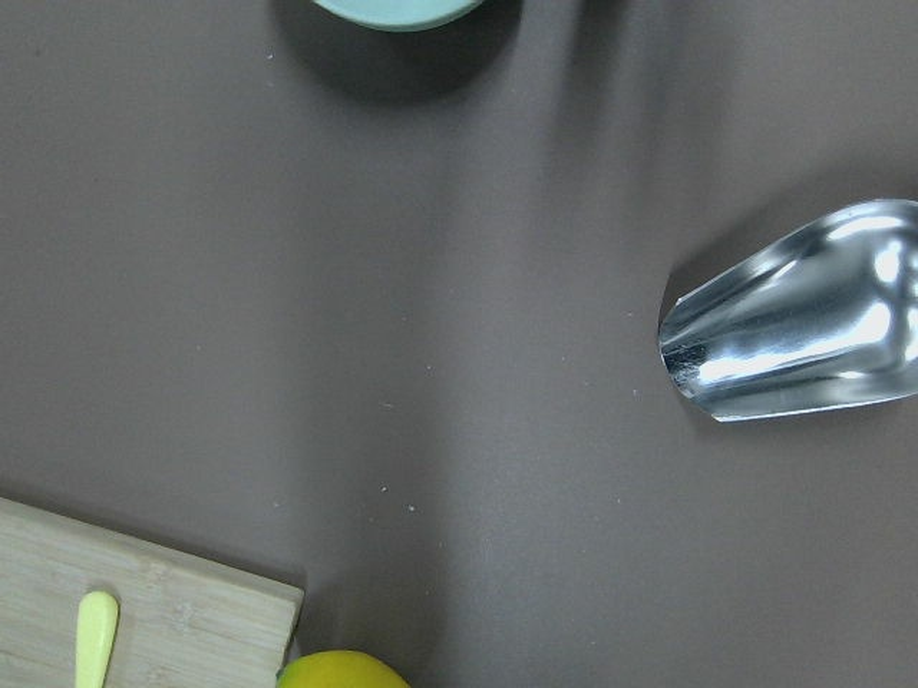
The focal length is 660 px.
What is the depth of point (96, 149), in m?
0.366
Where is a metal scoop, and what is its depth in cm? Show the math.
Position in the image: (805, 328)
Edge pixels: (783, 239), (807, 412)
Size in pixels = √((807 − 783)² + (412 − 239)²) = 175 px
Real size ≈ 8.8 cm
Distance = focal length × real size ÷ size in pixels = 660 × 8.8 ÷ 175 = 33.2 cm
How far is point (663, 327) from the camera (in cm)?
35.0
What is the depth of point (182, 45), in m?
0.356
